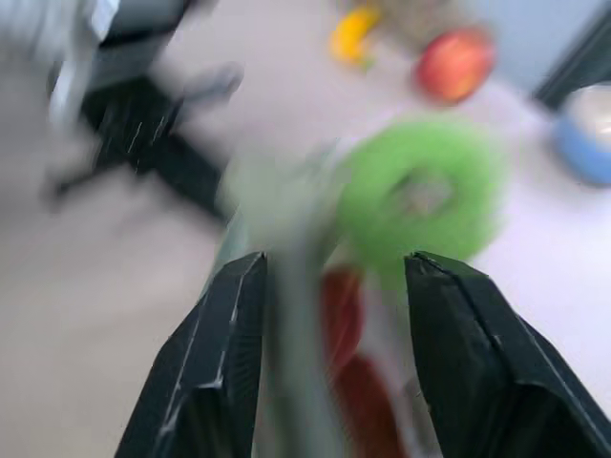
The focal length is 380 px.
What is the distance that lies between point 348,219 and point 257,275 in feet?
0.128

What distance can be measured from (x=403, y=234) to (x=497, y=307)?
0.159 feet

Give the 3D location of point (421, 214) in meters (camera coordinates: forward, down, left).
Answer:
(0.114, -0.004, -0.037)

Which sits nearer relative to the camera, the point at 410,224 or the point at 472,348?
the point at 472,348

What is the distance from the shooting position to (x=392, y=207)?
0.112m

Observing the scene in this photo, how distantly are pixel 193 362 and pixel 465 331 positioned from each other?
4.7 cm

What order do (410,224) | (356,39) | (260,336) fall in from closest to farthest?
(260,336)
(410,224)
(356,39)

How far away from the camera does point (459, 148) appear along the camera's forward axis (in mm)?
120

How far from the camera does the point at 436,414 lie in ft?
0.246

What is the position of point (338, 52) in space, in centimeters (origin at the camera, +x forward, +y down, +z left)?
(47.8, -22.5, -4.9)

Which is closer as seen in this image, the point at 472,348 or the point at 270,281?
the point at 472,348

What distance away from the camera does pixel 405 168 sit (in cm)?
11.4

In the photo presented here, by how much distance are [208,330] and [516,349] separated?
52 millimetres

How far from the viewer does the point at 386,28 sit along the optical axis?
535 mm

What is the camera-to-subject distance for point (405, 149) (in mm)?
115

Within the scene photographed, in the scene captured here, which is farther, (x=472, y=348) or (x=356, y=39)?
(x=356, y=39)

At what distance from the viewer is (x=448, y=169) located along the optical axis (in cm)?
11.8

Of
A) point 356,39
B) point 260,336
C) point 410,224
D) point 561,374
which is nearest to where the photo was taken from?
point 561,374

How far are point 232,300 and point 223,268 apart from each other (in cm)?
1.4

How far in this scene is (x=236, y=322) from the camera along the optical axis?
6.8cm

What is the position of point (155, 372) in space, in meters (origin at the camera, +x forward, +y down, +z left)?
(0.062, 0.024, 0.024)

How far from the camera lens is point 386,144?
0.115 meters
